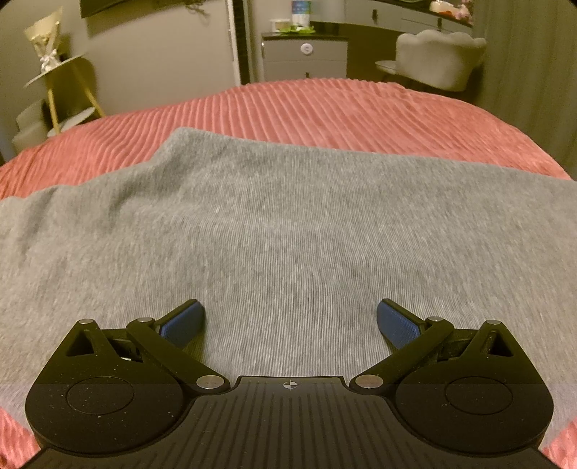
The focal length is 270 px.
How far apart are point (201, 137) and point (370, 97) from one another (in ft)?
0.909

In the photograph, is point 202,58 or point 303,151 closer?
point 303,151

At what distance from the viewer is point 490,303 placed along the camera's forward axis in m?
0.129

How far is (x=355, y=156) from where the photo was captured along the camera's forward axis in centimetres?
22.9

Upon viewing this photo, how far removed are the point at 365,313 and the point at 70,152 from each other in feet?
1.486

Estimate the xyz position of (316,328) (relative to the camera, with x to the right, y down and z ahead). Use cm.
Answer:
(1.1, 4.3, 12.4)

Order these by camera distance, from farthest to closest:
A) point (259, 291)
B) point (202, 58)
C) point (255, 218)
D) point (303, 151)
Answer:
point (202, 58) > point (303, 151) > point (255, 218) > point (259, 291)

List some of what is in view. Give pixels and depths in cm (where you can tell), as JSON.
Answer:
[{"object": "pale upholstered chair", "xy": [436, 57], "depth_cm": 88.8}, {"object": "pink ribbed bedspread", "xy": [324, 108], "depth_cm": 33.3}, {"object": "grey drawer cabinet", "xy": [307, 57], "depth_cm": 108.9}, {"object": "yellow stand", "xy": [52, 103]}]

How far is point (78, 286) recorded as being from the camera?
13.9 cm

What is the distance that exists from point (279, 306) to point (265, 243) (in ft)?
0.136

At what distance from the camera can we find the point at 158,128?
31.6 cm

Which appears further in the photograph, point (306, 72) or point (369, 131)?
point (306, 72)

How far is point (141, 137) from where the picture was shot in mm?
299

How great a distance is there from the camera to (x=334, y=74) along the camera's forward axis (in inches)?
45.79

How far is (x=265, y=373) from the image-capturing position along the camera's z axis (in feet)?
0.365

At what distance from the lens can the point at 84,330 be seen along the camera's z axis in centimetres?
6.9

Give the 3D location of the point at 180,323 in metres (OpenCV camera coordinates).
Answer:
(-0.047, 0.036, 0.102)

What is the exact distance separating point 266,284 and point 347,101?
31.6cm
